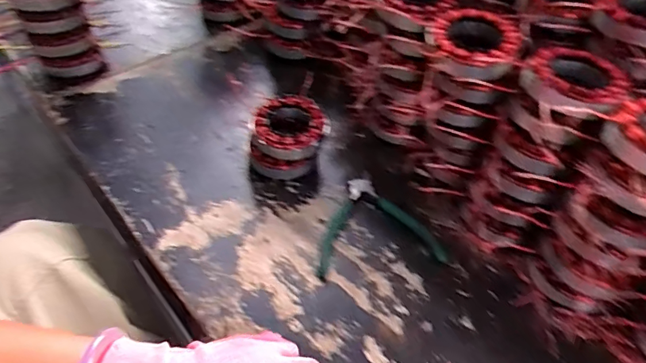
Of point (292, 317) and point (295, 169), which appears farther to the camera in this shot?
point (295, 169)

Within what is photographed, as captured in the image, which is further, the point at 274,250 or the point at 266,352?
the point at 274,250

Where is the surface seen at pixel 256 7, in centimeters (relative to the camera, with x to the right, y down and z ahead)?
(-10.1, -26.3, 69.9)

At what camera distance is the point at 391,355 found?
0.423 m

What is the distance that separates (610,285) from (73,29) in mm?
703

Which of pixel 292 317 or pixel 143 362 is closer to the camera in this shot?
pixel 143 362

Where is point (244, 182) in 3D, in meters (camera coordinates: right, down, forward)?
(-0.095, 0.001, 0.560)

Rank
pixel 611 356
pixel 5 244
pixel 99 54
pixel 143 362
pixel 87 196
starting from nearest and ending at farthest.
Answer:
1. pixel 143 362
2. pixel 611 356
3. pixel 5 244
4. pixel 99 54
5. pixel 87 196

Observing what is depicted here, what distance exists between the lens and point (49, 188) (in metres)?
1.384

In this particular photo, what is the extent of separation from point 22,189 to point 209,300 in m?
1.236

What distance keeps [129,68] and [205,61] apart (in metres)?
0.112

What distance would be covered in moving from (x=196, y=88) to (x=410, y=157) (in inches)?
14.57

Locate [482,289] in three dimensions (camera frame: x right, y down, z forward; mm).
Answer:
(162, 110, 470)

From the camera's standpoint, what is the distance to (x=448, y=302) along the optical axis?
462 millimetres

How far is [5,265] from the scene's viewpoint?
0.462m

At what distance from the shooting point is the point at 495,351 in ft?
1.406

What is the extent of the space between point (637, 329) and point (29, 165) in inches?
60.09

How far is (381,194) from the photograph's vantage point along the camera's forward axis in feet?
1.792

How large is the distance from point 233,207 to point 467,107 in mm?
278

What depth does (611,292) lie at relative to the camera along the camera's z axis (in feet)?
1.370

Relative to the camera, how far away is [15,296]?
457mm

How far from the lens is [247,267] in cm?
47.5

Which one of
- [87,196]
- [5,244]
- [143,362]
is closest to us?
[143,362]
